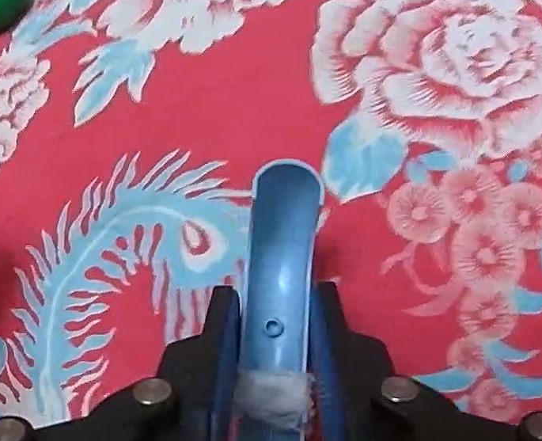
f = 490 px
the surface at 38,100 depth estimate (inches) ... 9
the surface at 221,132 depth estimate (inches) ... 7
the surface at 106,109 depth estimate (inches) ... 8
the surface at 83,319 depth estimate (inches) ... 6
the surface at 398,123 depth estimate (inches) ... 7
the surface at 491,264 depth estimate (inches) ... 6
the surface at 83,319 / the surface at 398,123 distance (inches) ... 5
